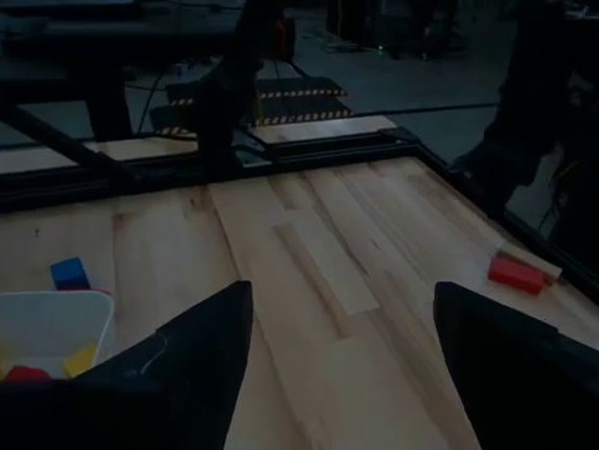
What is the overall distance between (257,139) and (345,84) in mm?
3229

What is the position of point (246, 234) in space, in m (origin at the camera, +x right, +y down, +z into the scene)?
(-0.070, 0.012, 0.544)

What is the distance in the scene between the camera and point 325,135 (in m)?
0.79

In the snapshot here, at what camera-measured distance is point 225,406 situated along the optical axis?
0.276ft

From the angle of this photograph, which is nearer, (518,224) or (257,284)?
(257,284)

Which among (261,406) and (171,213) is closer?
(261,406)

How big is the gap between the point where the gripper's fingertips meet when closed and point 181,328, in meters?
0.05

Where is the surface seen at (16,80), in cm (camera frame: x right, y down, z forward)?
(-53.5, -27.3, 77.4)

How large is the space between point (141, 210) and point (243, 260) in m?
0.18

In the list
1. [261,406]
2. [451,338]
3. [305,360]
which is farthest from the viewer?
[305,360]

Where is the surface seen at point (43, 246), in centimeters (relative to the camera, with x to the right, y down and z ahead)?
(-31.6, 2.7, 50.4)

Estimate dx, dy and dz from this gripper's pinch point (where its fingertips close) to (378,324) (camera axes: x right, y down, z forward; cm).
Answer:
(7.2, 8.8, 32.6)

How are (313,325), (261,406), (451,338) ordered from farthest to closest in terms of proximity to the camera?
(313,325), (261,406), (451,338)

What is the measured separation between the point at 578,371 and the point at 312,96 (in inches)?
135.49

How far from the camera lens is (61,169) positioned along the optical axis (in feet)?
2.00

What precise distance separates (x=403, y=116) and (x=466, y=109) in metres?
0.63

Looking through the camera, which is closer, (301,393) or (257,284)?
(301,393)

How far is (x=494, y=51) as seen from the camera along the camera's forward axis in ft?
15.53

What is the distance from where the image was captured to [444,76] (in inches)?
160.87

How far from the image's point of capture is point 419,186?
67.0 centimetres

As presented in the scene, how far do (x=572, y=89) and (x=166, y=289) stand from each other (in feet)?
1.51

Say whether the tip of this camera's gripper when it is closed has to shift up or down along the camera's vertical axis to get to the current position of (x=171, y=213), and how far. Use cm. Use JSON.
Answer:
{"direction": "up", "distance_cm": 3.6}

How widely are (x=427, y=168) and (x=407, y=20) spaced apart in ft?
15.15

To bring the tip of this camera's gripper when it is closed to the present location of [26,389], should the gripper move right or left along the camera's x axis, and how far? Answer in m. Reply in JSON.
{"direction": "left", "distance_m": 0.037}

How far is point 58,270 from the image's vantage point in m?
0.43

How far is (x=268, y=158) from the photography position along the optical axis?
0.67m

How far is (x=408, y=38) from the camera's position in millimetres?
4735
